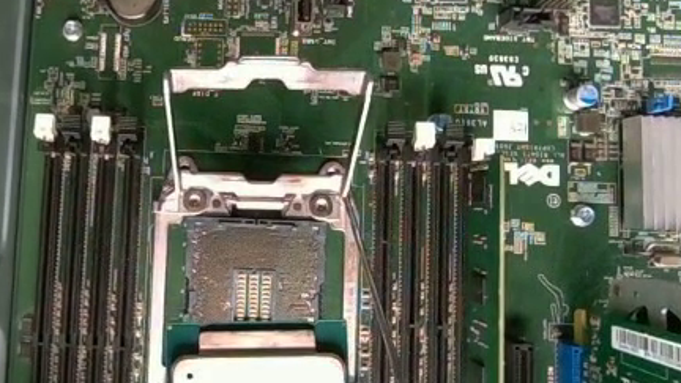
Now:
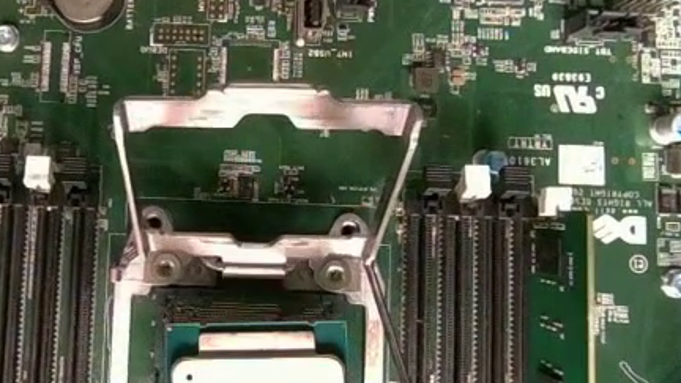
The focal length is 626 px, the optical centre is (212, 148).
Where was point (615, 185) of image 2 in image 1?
[536, 141]
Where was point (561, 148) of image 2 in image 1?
[495, 113]
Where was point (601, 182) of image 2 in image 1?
[525, 138]
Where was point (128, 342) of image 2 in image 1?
[165, 259]
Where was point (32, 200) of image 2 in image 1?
[95, 150]
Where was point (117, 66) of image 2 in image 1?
[156, 52]
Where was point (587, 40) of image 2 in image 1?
[515, 30]
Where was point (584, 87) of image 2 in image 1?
[513, 66]
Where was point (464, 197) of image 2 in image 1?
[416, 147]
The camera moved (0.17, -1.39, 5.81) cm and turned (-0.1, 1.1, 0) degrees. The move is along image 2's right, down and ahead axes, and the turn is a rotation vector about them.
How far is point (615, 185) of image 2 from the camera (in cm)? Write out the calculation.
In image 1: (536, 141)
Lens distortion: small
Without the rotation = (536, 141) rotated by (0.1, -1.1, 0) degrees = (521, 140)
Disparity in x = 521 − 615 = -94 px
Pixels from centre = 521 − 212 = 309 px
Depth = (focal length × move right − pixels from centre × move ahead) / disparity = (626 × 0.17 − 309 × 5.81) / (-94) = (106.42 − 1795.29) / (-94) = -1688.87 / (-94) = 18.0 cm
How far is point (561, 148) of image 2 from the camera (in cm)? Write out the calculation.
In image 1: (495, 113)
Lens distortion: small
Without the rotation = (495, 113) rotated by (0.1, -1.1, 0) degrees = (481, 112)
Disparity in x = 481 − 561 = -80 px
Pixels from centre = 481 − 212 = 269 px
Depth = (focal length × move right − pixels from centre × move ahead) / disparity = (626 × 0.17 − 269 × 5.81) / (-80) = (106.42 − 1562.89) / (-80) = -1456.47 / (-80) = 18.2 cm
